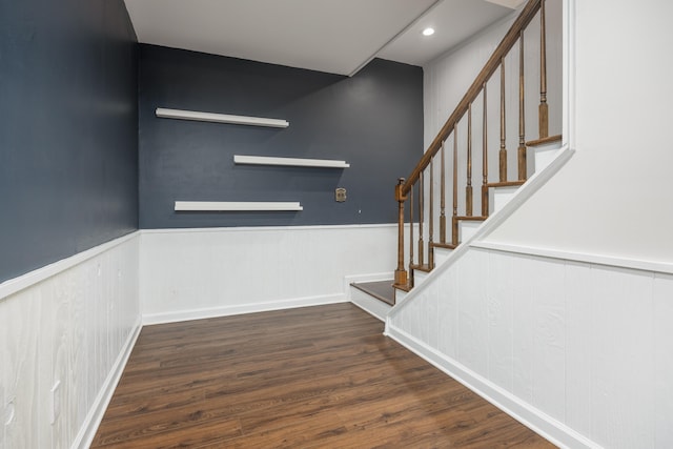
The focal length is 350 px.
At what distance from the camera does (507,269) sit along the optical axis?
1.80 metres

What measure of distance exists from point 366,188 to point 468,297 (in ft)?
7.00

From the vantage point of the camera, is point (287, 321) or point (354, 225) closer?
point (287, 321)

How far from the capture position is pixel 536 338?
165 cm

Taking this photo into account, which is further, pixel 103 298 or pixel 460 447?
pixel 103 298

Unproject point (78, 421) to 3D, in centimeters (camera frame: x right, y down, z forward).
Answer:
(-108, 82, 145)

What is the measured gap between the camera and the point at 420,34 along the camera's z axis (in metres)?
3.50

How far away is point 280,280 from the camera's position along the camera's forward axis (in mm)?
3572

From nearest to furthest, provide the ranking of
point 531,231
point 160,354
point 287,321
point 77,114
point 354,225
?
1. point 77,114
2. point 531,231
3. point 160,354
4. point 287,321
5. point 354,225

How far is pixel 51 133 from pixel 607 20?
2.13m

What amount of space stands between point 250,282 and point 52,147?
2.42m

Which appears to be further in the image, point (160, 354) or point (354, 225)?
point (354, 225)

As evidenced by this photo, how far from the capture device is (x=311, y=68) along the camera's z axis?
11.9 feet

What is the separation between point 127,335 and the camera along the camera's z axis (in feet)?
8.19

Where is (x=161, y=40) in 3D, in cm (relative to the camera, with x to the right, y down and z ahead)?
(-153, -161, 302)

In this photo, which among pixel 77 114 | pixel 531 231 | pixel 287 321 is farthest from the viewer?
pixel 287 321

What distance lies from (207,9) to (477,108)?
8.56 feet

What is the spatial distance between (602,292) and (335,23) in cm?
252

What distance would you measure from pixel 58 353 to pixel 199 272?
2.10 meters

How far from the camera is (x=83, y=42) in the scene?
1.51 meters

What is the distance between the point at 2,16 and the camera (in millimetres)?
895

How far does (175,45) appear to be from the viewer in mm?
3123

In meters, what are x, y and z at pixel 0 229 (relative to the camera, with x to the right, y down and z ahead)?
(-0.84, 0.01, 0.87)
